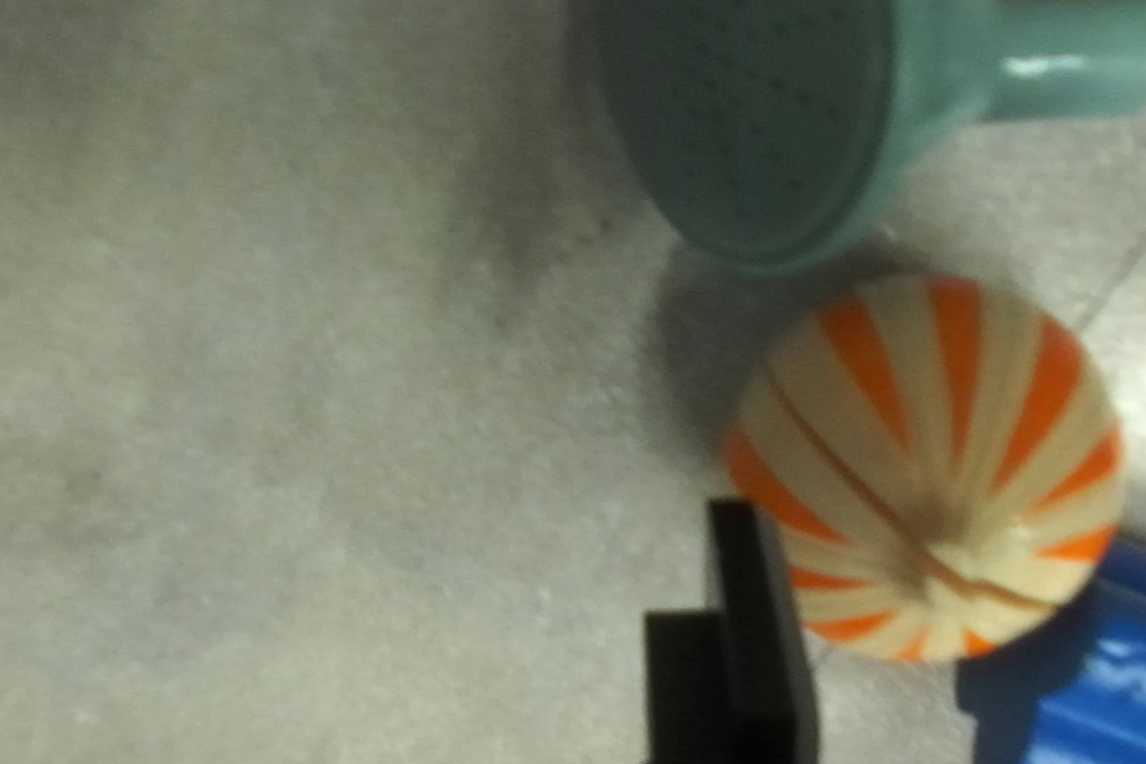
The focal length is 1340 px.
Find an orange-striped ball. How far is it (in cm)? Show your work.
Position in the image: (925, 432)
Opposite edges: (849, 295), (1019, 633)
Apparent span = √((1019 − 849)² + (633 − 295)²) = 378 px
Real span ≈ 4.9 cm
Distance from the camera = focal length × real span / apparent span = 1340 × 4.9 / 378 = 17.4 cm
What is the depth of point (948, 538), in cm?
16.4
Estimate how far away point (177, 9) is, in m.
0.18
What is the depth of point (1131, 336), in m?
0.20
